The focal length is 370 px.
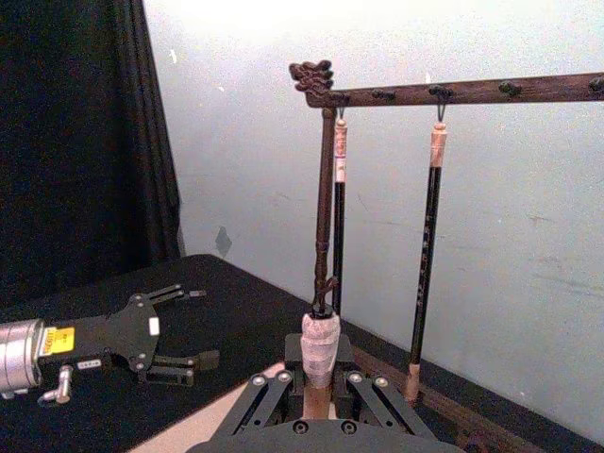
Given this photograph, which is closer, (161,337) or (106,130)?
(161,337)

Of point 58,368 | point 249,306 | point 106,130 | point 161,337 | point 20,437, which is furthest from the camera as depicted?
point 106,130

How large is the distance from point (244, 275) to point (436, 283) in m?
0.427

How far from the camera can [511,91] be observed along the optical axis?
0.208m

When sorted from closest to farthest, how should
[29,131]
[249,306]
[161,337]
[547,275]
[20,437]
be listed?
[547,275]
[20,437]
[161,337]
[249,306]
[29,131]

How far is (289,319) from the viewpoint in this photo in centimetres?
61.6

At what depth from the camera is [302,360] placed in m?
0.139

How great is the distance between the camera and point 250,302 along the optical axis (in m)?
0.672

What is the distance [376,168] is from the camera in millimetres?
505

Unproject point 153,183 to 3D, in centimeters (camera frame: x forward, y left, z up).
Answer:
(93.4, 36.9, 10.9)

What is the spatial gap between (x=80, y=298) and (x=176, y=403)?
1.315 feet

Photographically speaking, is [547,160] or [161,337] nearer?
[547,160]

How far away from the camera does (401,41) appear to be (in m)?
0.435

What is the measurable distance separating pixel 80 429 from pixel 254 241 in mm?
428

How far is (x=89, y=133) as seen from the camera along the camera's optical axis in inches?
33.37

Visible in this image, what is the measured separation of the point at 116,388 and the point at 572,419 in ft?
1.752

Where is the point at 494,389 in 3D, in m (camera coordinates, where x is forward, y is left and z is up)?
(0.451, -0.238, -0.199)

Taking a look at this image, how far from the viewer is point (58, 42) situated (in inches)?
30.65

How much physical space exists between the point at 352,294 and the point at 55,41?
80.1 centimetres

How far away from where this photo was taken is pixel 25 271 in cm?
80.8

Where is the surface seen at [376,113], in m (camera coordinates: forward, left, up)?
(0.484, -0.099, 0.148)

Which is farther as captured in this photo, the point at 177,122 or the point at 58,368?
the point at 177,122

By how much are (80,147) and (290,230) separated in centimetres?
54.4
